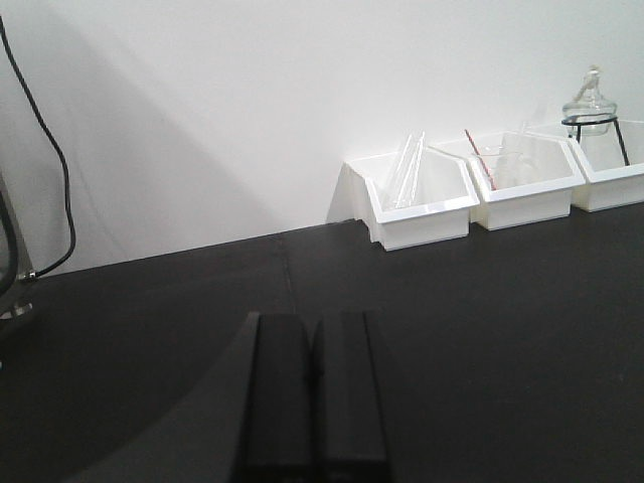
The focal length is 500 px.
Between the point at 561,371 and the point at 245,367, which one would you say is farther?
the point at 561,371

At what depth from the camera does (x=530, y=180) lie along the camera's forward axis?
0.834m

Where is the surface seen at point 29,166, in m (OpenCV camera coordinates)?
(-0.479, -0.090, 0.855)

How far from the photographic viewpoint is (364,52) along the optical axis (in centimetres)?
86.8

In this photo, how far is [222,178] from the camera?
89.9 cm

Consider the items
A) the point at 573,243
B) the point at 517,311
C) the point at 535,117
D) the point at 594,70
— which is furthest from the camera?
the point at 535,117

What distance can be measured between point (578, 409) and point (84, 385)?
468mm

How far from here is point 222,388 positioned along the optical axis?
86 mm

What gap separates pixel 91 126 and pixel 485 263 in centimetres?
66.8

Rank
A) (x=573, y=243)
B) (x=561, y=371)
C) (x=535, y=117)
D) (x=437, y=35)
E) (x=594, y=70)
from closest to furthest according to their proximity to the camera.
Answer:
(x=561, y=371), (x=573, y=243), (x=594, y=70), (x=437, y=35), (x=535, y=117)

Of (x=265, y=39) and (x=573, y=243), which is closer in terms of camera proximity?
(x=573, y=243)

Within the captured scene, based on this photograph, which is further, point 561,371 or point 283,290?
point 283,290

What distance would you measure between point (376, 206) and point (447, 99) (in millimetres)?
314

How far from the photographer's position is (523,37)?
0.893 meters

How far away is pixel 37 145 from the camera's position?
847 mm

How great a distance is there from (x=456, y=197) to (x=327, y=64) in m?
0.324

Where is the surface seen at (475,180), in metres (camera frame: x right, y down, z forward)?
(0.245, -0.057, 0.738)

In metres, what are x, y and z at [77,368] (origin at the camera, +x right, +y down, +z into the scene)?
(-0.263, 0.170, 0.566)

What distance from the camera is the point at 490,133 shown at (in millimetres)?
935

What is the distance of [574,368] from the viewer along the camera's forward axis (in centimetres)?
42.0

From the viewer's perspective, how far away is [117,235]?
0.903m

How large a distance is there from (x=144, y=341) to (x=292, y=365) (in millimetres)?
558

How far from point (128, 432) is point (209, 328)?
0.177m
